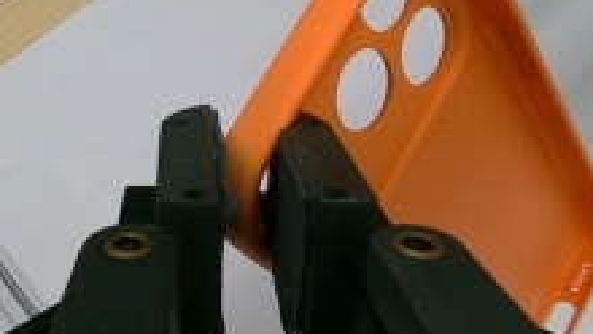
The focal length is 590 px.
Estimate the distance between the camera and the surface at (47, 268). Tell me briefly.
Maybe 28.6 centimeters.
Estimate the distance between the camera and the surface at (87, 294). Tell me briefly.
Maybe 6.0 centimeters.
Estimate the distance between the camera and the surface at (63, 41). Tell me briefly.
Maybe 38.2 centimeters.
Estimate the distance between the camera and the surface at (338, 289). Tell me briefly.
Maybe 7.2 centimeters.
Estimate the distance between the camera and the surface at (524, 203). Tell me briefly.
Maybe 17.0 centimeters.
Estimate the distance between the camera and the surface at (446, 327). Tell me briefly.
Maybe 5.4 centimeters.
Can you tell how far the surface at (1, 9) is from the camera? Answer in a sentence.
The depth is 44.0 centimeters.
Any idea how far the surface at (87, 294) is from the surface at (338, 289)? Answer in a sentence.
It's about 3.0 centimeters.
